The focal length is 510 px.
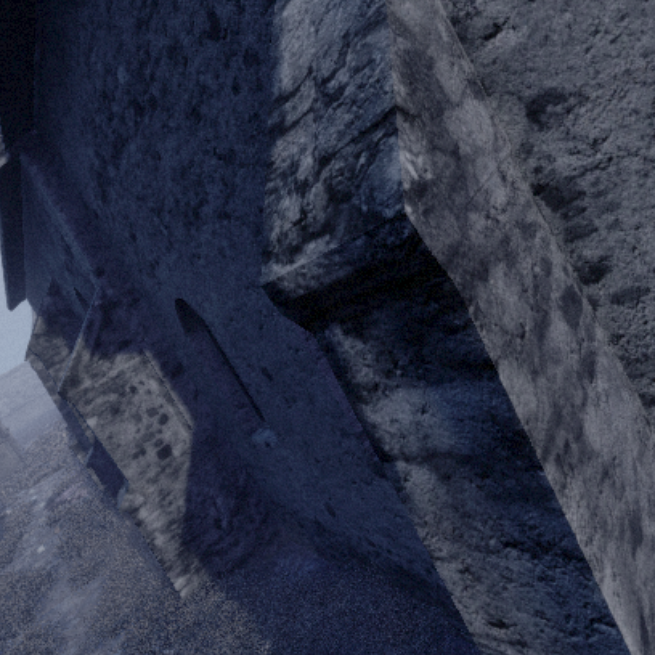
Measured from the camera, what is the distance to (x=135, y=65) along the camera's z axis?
12.8 ft

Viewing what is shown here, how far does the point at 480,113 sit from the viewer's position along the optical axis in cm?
216

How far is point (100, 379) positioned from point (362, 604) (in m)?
4.53

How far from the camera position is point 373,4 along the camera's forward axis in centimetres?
185

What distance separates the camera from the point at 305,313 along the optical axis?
1904mm

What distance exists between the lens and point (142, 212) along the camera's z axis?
218 inches

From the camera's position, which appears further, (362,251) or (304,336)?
(304,336)

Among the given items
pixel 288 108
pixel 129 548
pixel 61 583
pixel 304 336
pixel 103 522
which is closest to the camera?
pixel 288 108

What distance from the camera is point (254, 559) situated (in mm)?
8067

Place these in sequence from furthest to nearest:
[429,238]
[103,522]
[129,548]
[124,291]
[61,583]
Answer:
[103,522], [61,583], [129,548], [124,291], [429,238]

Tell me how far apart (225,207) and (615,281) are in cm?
278

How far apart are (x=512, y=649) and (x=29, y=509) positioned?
2088 centimetres

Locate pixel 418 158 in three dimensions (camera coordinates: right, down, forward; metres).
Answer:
(0.28, -0.53, 1.61)

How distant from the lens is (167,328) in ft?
23.7

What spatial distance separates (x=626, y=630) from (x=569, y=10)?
2.35 m

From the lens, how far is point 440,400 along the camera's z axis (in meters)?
1.78

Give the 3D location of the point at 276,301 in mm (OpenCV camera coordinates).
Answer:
(-196, -101, 1917)

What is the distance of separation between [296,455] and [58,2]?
5088 millimetres

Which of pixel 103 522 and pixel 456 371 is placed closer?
pixel 456 371

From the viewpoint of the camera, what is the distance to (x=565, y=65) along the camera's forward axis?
2263mm

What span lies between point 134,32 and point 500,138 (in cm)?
297

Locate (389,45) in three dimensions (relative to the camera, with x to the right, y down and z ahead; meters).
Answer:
(0.20, -0.94, 1.71)

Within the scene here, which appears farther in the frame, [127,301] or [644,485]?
[127,301]
